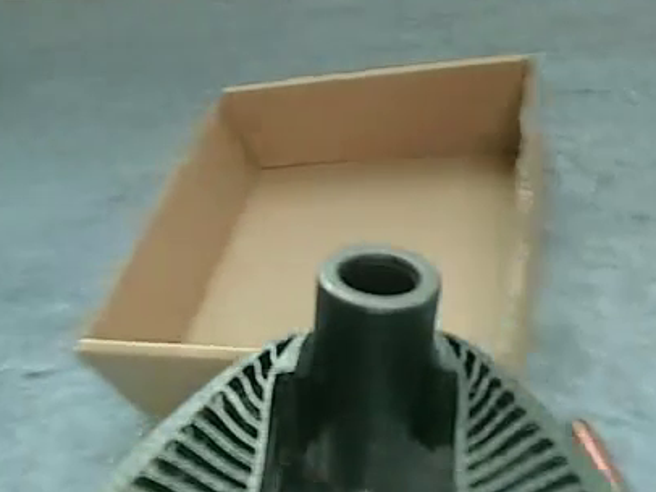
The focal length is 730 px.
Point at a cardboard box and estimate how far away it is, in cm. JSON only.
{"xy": [407, 157], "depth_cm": 36.0}
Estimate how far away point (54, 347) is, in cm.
34.2
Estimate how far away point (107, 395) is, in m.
0.31
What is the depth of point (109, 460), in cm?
29.0
